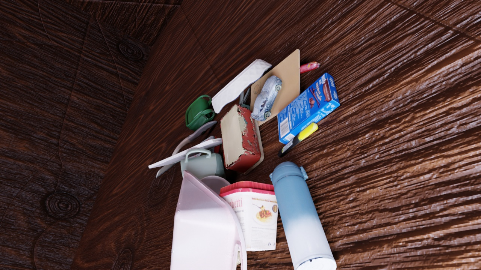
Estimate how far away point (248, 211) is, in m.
0.631
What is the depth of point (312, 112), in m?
0.725
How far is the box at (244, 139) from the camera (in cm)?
88.0
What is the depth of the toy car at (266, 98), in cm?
86.8
